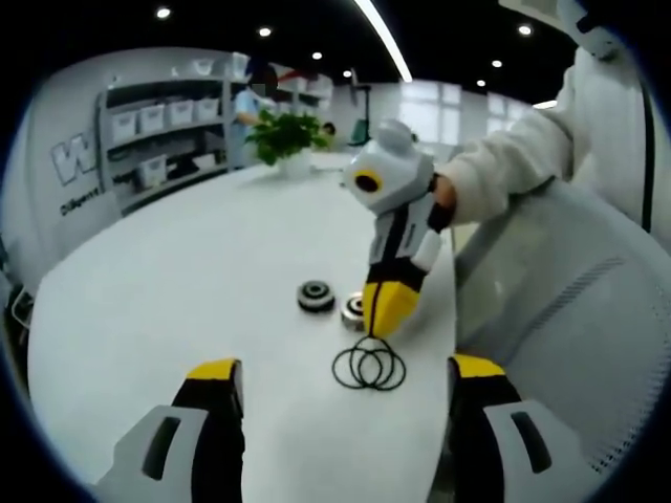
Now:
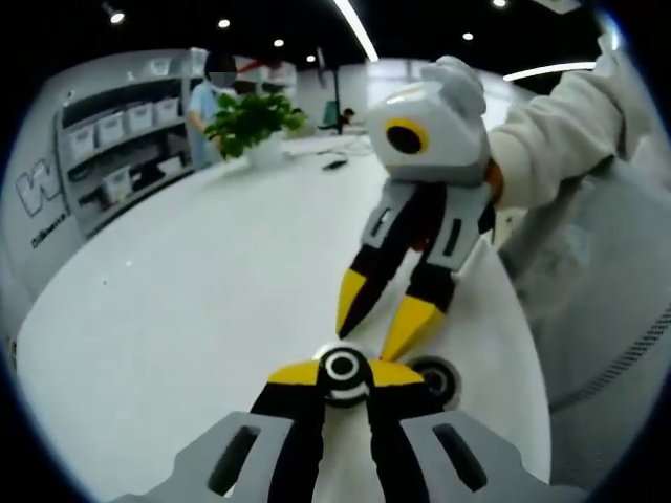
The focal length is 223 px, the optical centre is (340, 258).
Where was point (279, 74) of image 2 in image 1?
[315, 87]
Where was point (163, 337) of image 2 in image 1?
[208, 277]
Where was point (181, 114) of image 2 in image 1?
[221, 115]
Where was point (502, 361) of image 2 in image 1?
[422, 315]
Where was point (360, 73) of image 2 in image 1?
[393, 92]
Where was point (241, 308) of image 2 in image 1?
[265, 265]
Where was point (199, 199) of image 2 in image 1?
[236, 196]
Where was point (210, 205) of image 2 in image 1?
[246, 202]
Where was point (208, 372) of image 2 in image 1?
[237, 294]
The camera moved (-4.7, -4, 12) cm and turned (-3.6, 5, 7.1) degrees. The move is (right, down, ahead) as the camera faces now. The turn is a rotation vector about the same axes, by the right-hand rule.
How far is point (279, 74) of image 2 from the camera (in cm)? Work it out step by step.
In image 1: (315, 87)
Lens distortion: too large to triangulate
Depth ≈ 289.4 cm
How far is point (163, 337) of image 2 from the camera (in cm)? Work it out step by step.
In image 1: (208, 277)
Lens distortion: too large to triangulate
Depth ≈ 15.4 cm
